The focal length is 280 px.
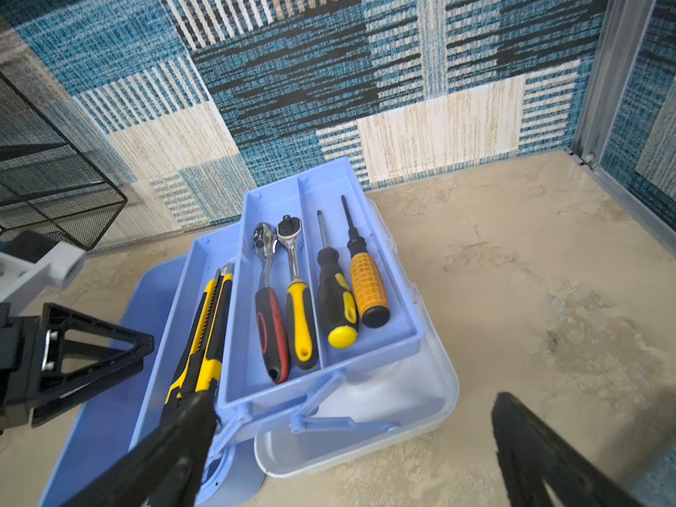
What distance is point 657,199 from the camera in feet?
1.13

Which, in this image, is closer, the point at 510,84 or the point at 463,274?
the point at 463,274

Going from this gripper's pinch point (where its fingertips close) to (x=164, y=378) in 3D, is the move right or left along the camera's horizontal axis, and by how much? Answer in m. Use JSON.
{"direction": "left", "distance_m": 0.141}

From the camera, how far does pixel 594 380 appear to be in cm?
22.4

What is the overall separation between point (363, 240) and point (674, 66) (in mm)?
407

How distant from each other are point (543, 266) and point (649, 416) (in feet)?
0.47

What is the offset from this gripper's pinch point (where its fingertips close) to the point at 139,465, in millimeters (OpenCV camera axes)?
(-49, -4, -27)

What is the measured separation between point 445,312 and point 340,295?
0.17 m

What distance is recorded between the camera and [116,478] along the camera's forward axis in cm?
6.5

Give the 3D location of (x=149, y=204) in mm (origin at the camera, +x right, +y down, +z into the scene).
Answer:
(-376, -92, 596)

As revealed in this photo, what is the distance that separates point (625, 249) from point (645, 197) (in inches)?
5.82

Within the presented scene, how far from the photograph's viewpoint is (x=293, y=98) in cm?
44.8

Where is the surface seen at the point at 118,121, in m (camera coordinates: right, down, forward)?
(-0.363, -0.205, 0.493)

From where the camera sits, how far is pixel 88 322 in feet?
0.81

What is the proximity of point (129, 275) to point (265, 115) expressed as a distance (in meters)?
0.37

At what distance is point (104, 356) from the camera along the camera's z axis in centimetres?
28.4

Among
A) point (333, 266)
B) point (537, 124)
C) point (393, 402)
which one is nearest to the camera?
point (333, 266)

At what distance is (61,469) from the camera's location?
0.24 meters

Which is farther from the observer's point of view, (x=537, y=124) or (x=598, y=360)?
(x=537, y=124)

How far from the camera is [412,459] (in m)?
0.23

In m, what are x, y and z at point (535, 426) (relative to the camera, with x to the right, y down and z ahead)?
(0.053, 0.043, 0.074)

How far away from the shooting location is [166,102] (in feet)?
1.53

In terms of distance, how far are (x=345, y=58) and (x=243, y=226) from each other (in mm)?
287

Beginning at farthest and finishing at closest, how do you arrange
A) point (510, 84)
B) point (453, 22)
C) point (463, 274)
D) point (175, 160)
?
point (175, 160) > point (510, 84) > point (453, 22) > point (463, 274)

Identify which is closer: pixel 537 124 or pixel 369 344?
pixel 369 344

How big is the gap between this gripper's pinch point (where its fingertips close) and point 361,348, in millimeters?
85

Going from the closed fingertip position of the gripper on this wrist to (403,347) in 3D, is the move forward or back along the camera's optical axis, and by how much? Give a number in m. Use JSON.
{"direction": "forward", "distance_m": 0.069}
